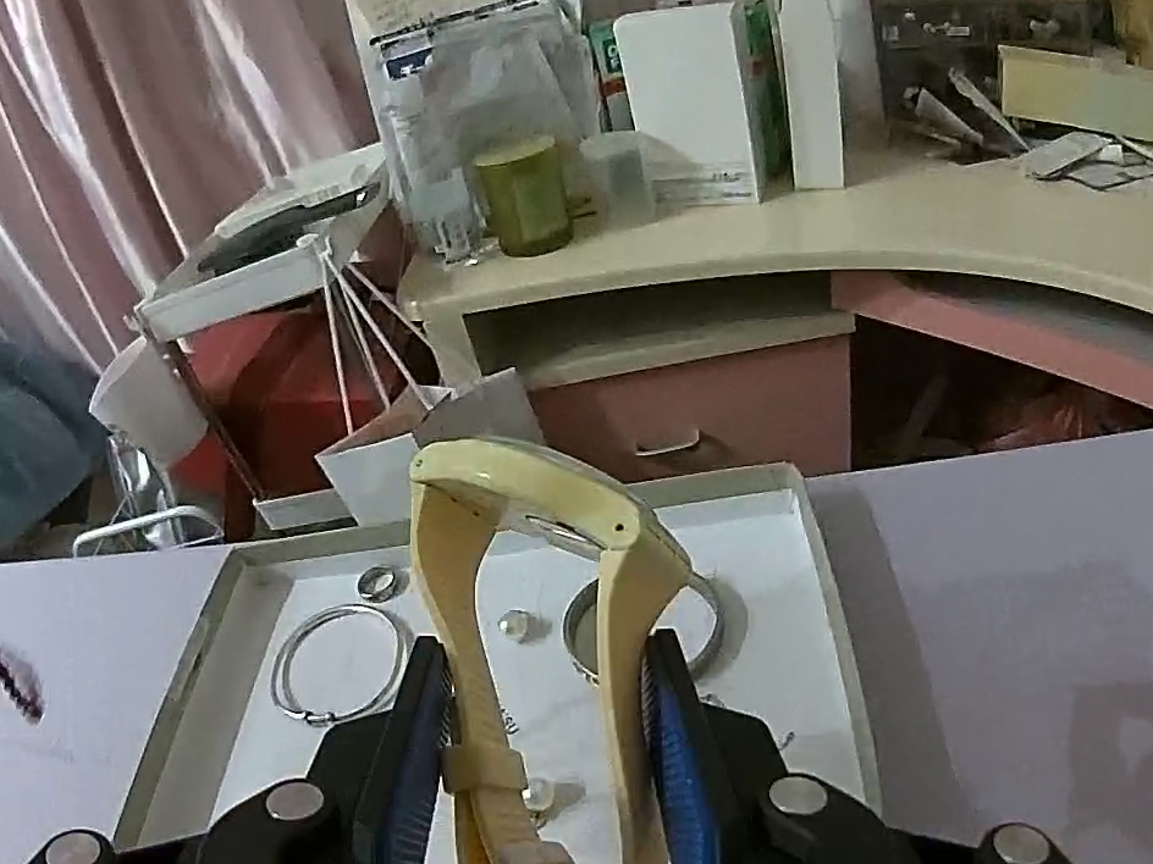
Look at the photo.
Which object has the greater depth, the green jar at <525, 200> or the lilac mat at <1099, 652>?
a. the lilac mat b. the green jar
b

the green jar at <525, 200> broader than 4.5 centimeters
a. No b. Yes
b

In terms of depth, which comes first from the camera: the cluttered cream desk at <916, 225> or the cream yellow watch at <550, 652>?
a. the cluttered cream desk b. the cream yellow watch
b

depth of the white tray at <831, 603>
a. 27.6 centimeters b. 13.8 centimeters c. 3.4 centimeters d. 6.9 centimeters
a

